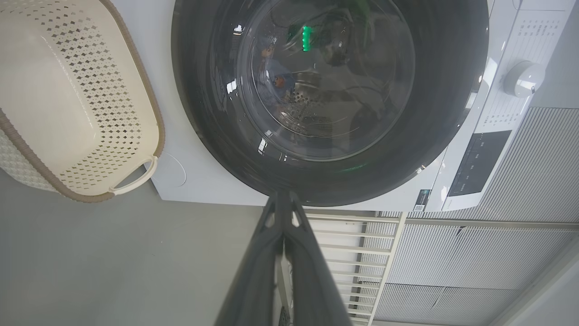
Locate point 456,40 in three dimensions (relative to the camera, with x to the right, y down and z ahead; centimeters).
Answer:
(22.8, -16.0, 29.1)

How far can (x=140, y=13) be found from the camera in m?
0.351

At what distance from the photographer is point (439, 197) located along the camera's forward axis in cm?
46.2

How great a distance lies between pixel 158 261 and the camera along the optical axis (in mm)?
627

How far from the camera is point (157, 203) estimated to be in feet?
2.067

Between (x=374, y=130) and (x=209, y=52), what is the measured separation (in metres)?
0.318

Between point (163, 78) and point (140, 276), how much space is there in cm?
50.6

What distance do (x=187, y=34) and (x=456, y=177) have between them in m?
0.549

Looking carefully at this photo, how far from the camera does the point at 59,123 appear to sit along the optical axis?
38.3 cm

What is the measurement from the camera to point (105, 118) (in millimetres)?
430

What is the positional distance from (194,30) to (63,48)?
0.247 meters

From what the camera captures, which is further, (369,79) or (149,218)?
(149,218)

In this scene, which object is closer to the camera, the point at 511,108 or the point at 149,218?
the point at 511,108

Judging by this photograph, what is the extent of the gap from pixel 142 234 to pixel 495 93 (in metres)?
0.810

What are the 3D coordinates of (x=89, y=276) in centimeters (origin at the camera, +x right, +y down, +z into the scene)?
(-40.1, 23.8, 42.4)

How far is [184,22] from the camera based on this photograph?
322mm

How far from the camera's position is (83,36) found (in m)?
0.347

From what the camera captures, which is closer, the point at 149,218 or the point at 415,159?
the point at 415,159

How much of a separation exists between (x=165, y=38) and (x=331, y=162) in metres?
0.371

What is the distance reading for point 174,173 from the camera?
0.527 m

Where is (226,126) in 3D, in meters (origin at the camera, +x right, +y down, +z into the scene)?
(-0.117, -0.058, 0.411)
